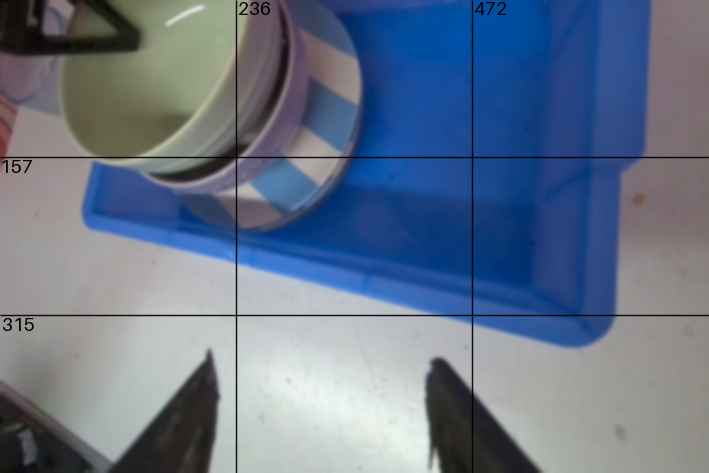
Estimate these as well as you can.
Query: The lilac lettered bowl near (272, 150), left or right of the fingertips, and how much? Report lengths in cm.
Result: 3.0 centimetres left
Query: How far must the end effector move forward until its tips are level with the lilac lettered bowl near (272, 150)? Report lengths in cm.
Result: 14.5 centimetres
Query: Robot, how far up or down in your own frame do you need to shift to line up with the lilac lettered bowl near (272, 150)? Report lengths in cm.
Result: 0.9 centimetres up
